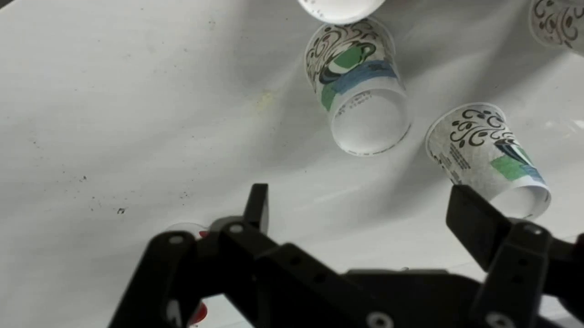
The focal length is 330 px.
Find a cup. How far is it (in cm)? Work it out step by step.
Pixel: (349, 53)
Opposite edges: (317, 97), (399, 77)
Apparent size = √((399 - 317)² + (97 - 77)²) = 84 px
True size ≈ 6.4 cm
Distance from the camera = focal length × true size / apparent size = 330 × 6.4 / 84 = 25.1 cm
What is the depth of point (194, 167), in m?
0.403
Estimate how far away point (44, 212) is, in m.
0.441
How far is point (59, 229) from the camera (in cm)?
46.4
